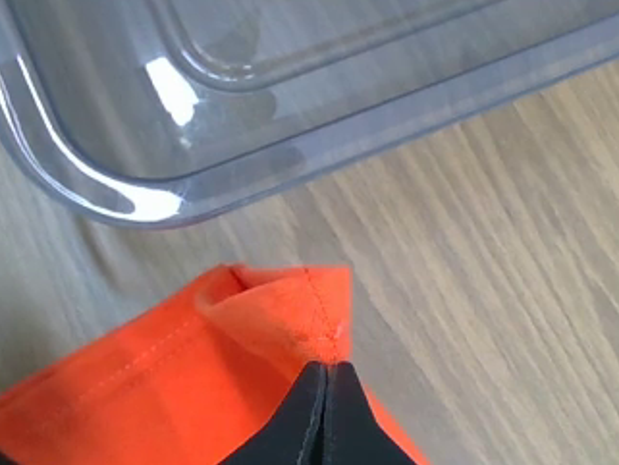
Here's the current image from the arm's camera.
point (85, 180) camera range: 21 centimetres
point (95, 62) camera range: 30 centimetres
point (18, 274) camera range: 29 centimetres
point (0, 437) camera range: 27 centimetres
point (612, 417) camera range: 30 centimetres
point (569, 442) camera range: 30 centimetres
point (216, 18) depth from viewpoint: 31 centimetres
dist point (85, 180) to point (216, 18): 13 centimetres
